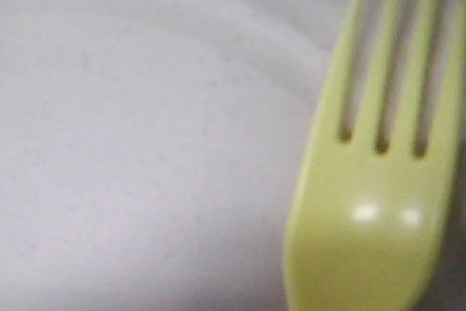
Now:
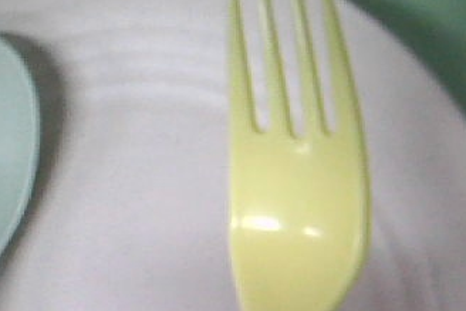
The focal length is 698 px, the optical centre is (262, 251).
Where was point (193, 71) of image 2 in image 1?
out of view
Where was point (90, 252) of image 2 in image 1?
out of view
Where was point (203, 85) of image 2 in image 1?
out of view
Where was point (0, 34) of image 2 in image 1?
out of view
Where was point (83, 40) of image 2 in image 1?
out of view
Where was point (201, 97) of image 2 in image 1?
out of view
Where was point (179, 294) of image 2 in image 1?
out of view
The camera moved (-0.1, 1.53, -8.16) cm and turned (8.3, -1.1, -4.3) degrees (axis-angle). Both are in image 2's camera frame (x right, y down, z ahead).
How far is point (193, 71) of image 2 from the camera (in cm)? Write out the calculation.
Match in image 1: out of view, so can't triangulate
Estimated depth ≈ 20.6 cm
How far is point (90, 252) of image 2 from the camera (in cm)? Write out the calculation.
Match in image 1: out of view, so can't triangulate
Estimated depth ≈ 21.4 cm
